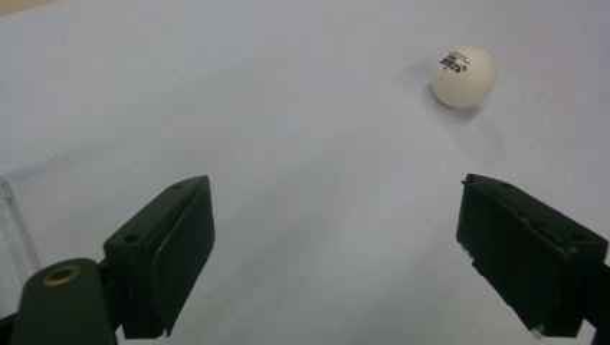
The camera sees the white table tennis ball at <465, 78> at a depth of 193 mm.
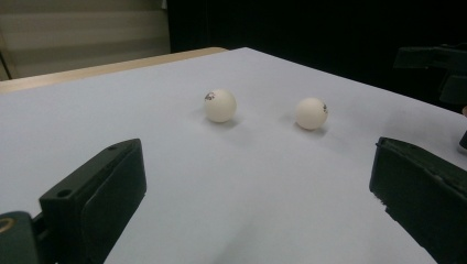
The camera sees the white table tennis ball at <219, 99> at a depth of 272 mm.
